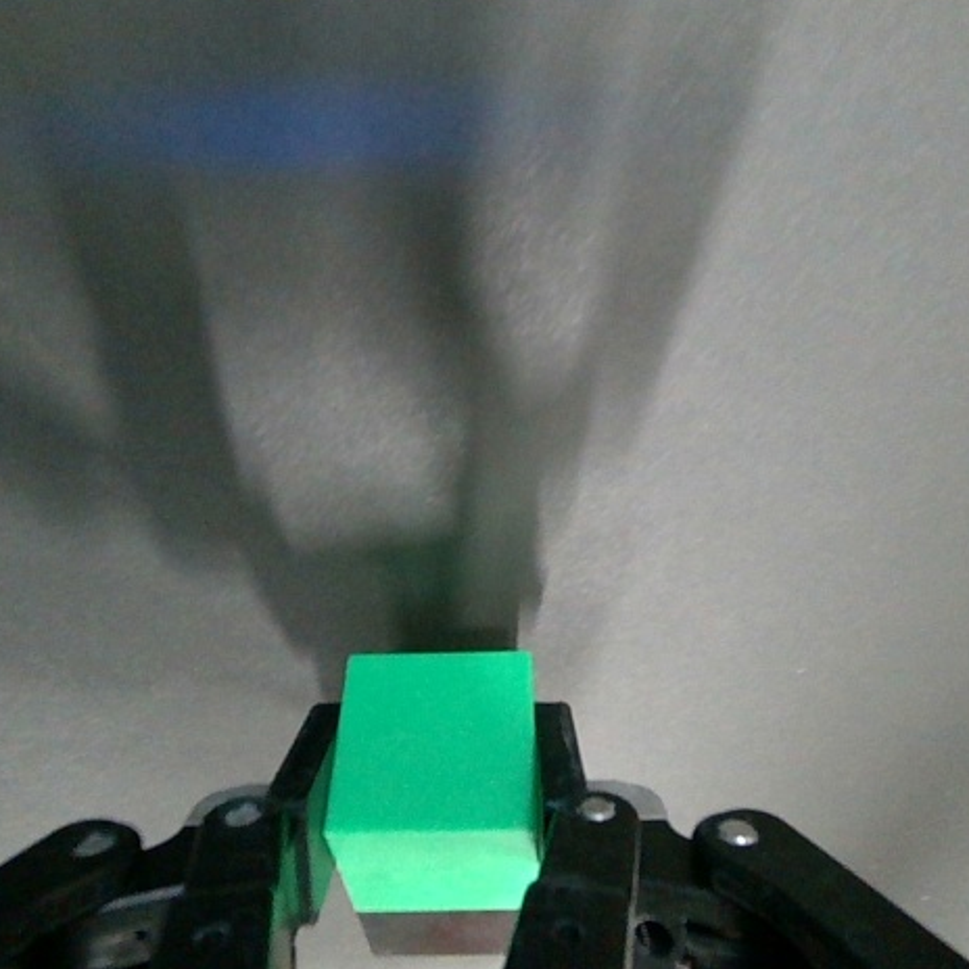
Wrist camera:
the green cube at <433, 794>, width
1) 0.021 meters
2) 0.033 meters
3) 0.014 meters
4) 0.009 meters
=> 2) 0.033 meters
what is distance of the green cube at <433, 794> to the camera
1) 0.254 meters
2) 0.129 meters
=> 2) 0.129 meters
